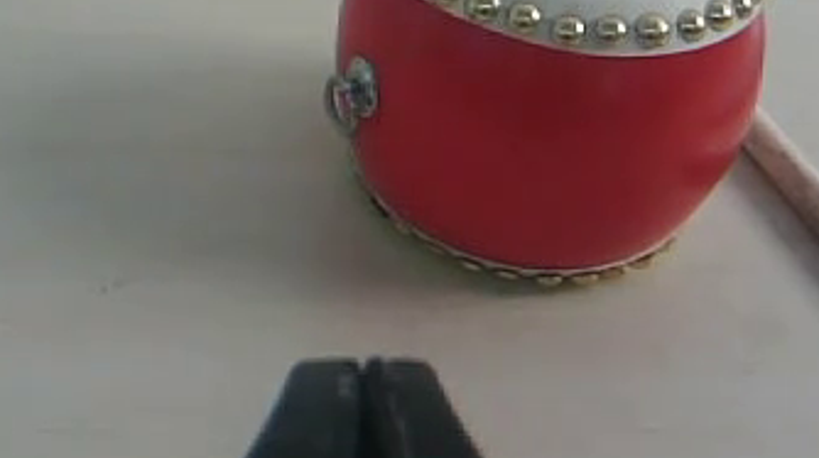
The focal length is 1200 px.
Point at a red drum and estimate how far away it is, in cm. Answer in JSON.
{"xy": [543, 94], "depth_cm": 34.4}
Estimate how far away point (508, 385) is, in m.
0.364
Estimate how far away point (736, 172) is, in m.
0.469
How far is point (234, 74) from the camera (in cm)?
48.8
